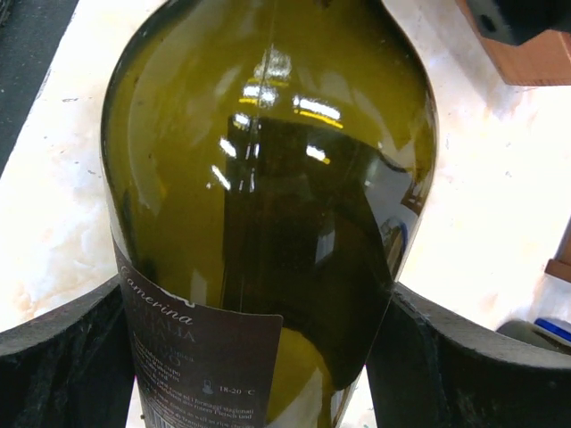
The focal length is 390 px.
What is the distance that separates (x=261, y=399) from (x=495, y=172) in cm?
29.1

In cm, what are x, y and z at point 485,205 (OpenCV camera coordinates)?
(16.0, -0.7, 31.6)

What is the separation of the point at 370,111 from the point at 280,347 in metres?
0.050

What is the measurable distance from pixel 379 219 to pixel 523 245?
347mm

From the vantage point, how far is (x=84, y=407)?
0.268ft

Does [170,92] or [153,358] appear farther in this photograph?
[153,358]

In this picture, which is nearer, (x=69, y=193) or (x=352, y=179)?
(x=352, y=179)

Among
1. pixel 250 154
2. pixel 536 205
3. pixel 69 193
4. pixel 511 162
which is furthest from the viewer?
pixel 536 205

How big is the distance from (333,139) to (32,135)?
14.4cm

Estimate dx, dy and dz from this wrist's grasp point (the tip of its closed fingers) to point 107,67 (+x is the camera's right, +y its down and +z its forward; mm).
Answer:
(-65, -84, 13)

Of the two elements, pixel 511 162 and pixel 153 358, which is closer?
pixel 153 358

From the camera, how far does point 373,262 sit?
84 millimetres

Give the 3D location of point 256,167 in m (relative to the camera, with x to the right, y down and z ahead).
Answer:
(-0.005, -0.008, 0.066)

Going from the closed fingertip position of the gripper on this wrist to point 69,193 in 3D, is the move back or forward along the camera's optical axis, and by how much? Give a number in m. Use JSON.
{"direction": "forward", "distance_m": 0.019}

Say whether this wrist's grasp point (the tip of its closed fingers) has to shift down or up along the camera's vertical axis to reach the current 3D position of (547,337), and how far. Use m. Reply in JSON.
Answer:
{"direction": "down", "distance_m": 0.094}

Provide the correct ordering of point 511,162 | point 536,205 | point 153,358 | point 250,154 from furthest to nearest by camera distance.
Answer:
point 536,205
point 511,162
point 153,358
point 250,154

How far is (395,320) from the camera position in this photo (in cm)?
10.2

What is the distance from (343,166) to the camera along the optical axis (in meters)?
0.070

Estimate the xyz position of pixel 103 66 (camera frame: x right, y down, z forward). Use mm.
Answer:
(-78, -63, 160)

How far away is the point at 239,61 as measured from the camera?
6.5 cm

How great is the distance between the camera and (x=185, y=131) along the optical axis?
0.214 ft

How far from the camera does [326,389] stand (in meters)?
0.096

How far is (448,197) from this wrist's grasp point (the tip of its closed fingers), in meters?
0.197

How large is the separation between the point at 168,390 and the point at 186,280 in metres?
0.035

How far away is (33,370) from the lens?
0.063 meters

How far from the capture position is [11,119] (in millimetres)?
151
